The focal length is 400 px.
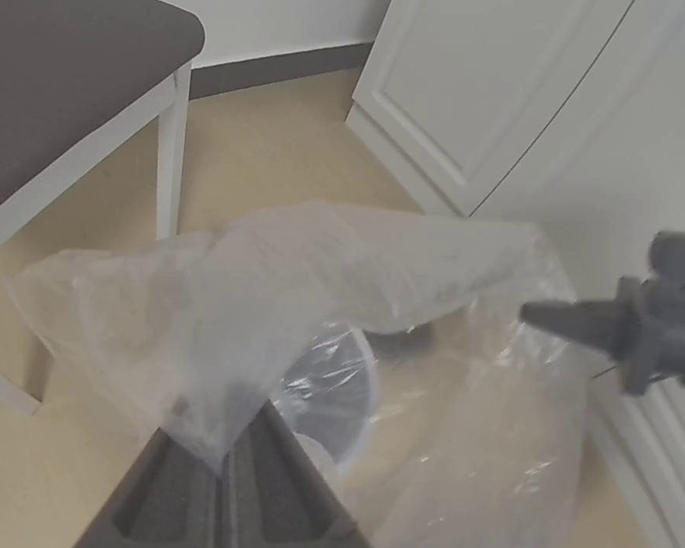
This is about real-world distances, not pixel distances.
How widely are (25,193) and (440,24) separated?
749 mm

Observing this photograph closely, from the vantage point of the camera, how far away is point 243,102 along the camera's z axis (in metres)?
0.913

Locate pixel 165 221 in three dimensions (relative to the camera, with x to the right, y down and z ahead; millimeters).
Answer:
(-265, -73, 558)

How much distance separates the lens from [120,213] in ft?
2.122

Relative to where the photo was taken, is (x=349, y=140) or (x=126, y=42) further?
(x=349, y=140)

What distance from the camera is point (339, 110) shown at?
1029 millimetres

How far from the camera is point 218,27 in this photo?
2.387ft

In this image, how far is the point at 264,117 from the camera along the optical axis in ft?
2.989

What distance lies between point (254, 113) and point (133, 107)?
65.4 cm

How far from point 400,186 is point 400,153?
8.1 centimetres

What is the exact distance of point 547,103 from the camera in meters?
0.618

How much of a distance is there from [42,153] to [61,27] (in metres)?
0.151

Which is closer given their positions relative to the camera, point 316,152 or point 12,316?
point 12,316

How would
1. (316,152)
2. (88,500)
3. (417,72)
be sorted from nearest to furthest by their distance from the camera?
1. (88,500)
2. (417,72)
3. (316,152)

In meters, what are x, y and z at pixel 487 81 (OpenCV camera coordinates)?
(0.279, -0.327, 0.674)

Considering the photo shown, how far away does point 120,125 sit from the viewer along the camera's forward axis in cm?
29.6

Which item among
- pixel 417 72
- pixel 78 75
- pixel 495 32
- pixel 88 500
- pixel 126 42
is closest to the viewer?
pixel 78 75

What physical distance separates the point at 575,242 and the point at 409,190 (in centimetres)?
38.7

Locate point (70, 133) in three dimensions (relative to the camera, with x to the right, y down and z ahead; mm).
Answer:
(-176, -89, 208)

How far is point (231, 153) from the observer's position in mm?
816

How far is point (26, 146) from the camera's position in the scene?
182 mm

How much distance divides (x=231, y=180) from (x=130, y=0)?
500mm
